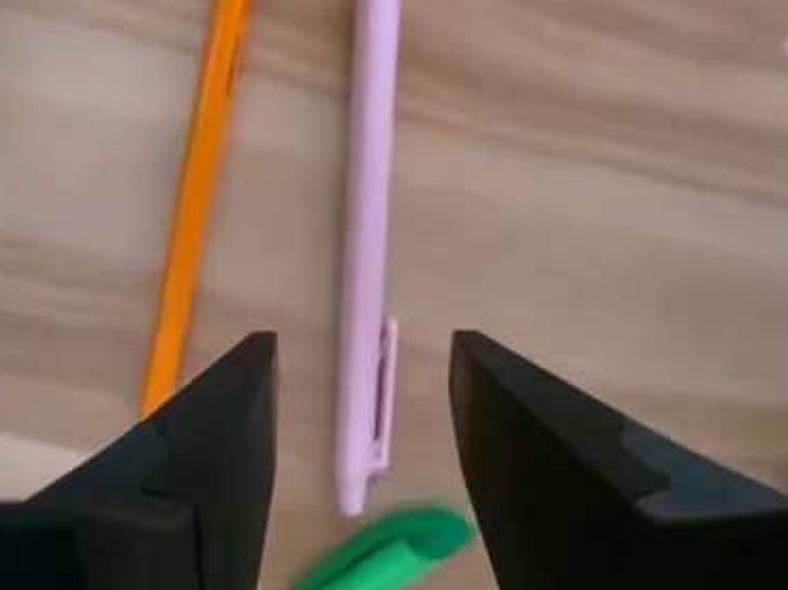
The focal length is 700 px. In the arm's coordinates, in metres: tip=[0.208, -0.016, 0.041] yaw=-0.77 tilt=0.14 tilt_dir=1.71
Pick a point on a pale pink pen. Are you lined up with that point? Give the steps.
Pale pink pen: pixel (372, 176)
Going straight down, the gripper lands at: (380, 257)
Error right in the picture ≈ -0.002 m
Error up in the picture ≈ 0.019 m
Picture right, in the arm's axes = (cos(yaw), sin(yaw)) = (cos(-0.77), sin(-0.77)) = (0.718, -0.696)
Picture up, in the arm's axes = (-sin(yaw), cos(yaw)) = (0.696, 0.718)
Move = error right · picture right + error up · picture up = -0.002 · (0.718, -0.696) + 0.019 · (0.696, 0.718) = (0.012, 0.015) m
Target = tip + move = (0.208, -0.016) + (0.012, 0.015) = (0.220, -0.001) m
Length of the move = √(0.012² + 0.015²) = 0.019 m
Lined up (within 0.02 m)? 0.019 < 0.02, so yes
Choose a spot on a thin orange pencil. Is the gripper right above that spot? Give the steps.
Thin orange pencil: pixel (210, 110)
Going straight down, the gripper lands at: (380, 257)
Error right in the picture ≈ -0.038 m
Error up in the picture ≈ 0.034 m
Picture right, in the arm's axes = (cos(yaw), sin(yaw)) = (cos(-0.77), sin(-0.77)) = (0.718, -0.696)
Picture up, in the arm's axes = (-sin(yaw), cos(yaw)) = (0.696, 0.718)
Move = error right · picture right + error up · picture up = -0.038 · (0.718, -0.696) + 0.034 · (0.696, 0.718) = (-0.004, 0.051) m
Target = tip + move = (0.208, -0.016) + (-0.004, 0.051) = (0.204, 0.035) m
Length of the move = √((-0.004)² + 0.051²) = 0.051 m
Lined up (within 0.02 m)? 0.051 ≥ 0.02, so no
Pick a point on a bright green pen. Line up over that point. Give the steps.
Bright green pen: pixel (383, 550)
Going straight down, the gripper lands at: (380, 257)
Error right in the picture ≈ 0.004 m
Error up in the picture ≈ -0.077 m
Picture right, in the arm's axes = (cos(yaw), sin(yaw)) = (cos(-0.77), sin(-0.77)) = (0.718, -0.696)
Picture up, in the arm's axes = (-sin(yaw), cos(yaw)) = (0.696, 0.718)
Move = error right · picture right + error up · picture up = 0.004 · (0.718, -0.696) + (-0.077) · (0.696, 0.718) = (-0.051, -0.058) m
Target = tip + move = (0.208, -0.016) + (-0.051, -0.058) = (0.157, -0.074) m
Length of the move = √((-0.051)² + (-0.058)²) = 0.077 m
Lined up already (within 0.02 m)? 0.077 ≥ 0.02, so no
